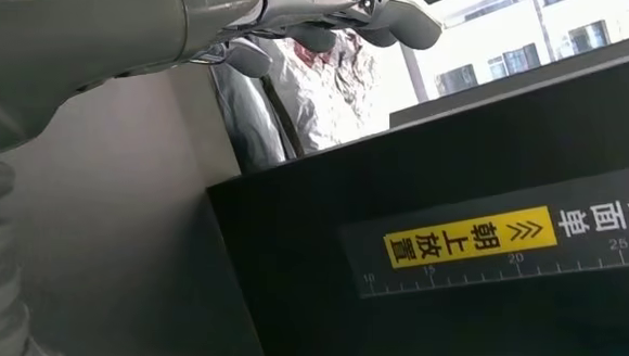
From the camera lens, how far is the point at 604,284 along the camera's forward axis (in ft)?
0.677

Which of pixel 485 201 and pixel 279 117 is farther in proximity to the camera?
pixel 279 117

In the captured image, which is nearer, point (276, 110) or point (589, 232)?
point (589, 232)

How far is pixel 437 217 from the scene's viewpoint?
23.5cm

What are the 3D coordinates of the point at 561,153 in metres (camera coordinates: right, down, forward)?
(0.109, -0.011, 0.203)

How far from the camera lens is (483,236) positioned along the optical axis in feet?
0.743

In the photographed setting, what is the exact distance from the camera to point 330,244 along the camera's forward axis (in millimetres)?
268

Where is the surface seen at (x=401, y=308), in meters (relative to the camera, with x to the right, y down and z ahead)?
(0.047, 0.070, 0.256)

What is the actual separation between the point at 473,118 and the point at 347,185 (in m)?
0.075

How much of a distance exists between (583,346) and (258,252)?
17.9 centimetres

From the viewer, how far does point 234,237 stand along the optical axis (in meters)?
0.298

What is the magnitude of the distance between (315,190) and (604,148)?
0.143 metres

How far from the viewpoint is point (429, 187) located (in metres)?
0.234

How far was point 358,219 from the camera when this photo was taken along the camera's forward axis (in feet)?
0.840

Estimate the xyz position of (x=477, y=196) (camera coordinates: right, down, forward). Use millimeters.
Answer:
(78, 9, 224)

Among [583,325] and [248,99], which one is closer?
[583,325]

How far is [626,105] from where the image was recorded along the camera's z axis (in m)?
0.187

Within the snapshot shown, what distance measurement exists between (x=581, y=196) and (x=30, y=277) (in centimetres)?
23.4

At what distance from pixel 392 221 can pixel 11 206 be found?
0.174m

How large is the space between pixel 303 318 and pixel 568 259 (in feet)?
0.498

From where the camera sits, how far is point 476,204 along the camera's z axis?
0.225 metres
